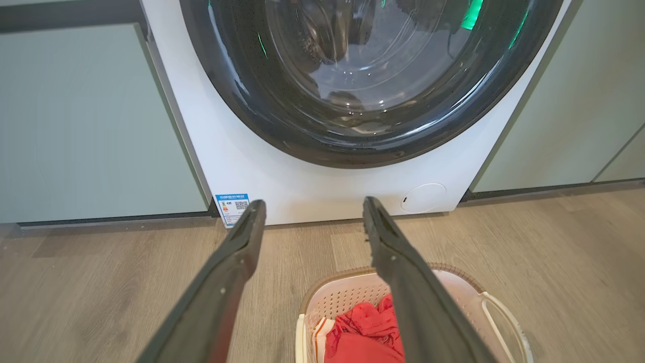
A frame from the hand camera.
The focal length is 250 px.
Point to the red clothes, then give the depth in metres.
365,327, 0.408 metres
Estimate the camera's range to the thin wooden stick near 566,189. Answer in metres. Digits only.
not visible
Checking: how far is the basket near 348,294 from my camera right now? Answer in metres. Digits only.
0.423
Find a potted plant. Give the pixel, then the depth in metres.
potted plant not visible
